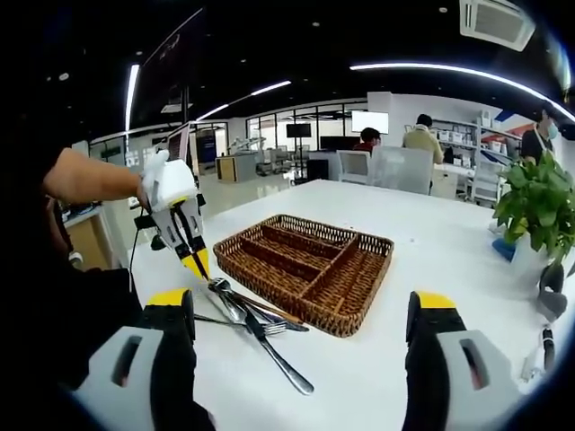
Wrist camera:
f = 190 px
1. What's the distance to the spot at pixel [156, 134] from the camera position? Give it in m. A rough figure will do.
4.85 m
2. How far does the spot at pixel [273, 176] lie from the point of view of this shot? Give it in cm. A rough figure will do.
577 cm
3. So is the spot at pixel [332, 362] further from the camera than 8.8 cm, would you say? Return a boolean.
True
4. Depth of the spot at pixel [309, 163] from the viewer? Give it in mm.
4999 mm
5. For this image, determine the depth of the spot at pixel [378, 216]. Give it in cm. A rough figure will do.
66 cm
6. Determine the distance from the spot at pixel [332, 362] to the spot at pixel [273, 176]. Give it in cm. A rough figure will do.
576 cm
